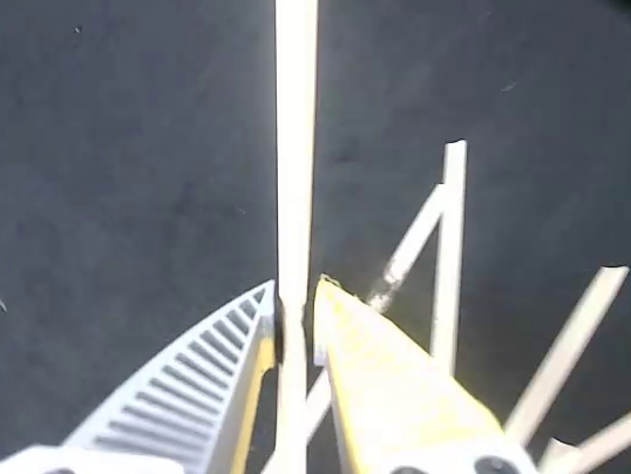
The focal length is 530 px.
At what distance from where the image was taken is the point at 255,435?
0.279m

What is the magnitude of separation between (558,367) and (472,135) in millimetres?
142

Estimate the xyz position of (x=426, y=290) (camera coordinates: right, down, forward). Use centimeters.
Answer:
(6.2, 3.0, 30.1)

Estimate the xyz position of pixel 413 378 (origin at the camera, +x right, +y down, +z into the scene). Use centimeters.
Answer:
(1.8, 2.6, 10.1)

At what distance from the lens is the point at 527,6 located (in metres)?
0.333

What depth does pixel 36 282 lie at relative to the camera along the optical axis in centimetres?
28.3

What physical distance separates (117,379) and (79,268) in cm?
6.2

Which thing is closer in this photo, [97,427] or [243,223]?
[97,427]

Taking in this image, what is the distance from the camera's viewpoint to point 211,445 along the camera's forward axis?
3.33 inches

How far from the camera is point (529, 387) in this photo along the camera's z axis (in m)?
0.301

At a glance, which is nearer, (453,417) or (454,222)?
(453,417)

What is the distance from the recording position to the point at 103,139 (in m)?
0.296

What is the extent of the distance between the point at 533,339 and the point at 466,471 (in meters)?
0.251

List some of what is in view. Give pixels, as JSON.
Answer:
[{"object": "chopstick", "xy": [297, 115]}]

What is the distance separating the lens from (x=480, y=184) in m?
0.315

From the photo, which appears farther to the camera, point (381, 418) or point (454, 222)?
point (454, 222)

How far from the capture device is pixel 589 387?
0.309m

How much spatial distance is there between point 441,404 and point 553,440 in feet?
0.820
